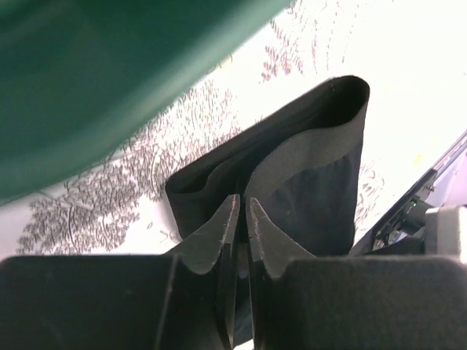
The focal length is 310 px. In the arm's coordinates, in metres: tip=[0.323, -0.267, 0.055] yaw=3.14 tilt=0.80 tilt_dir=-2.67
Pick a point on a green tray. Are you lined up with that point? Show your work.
Green tray: at (100, 49)
Going straight down, the gripper lands at: (206, 179)
Gap right in the image ~ -0.041 m
Gap up in the image ~ 0.073 m
Image right, in the arm's axes = (cos(yaw), sin(yaw)) = (cos(3.14), sin(3.14)) = (-1.000, 0.002)
Image up, in the arm's axes = (-sin(yaw), cos(yaw)) = (-0.002, -1.000)
Move = gap right * image right + gap up * image up = -0.041 * (-1.000, 0.002) + 0.073 * (-0.002, -1.000) = (0.041, -0.073) m
Goal = tip + move = (0.323, -0.267) + (0.041, -0.073) = (0.364, -0.340) m
Length of the move = sqrt(0.041**2 + (-0.073)**2) = 0.084 m
Lined up (within 0.02 m)? 0.084 >= 0.02, so no
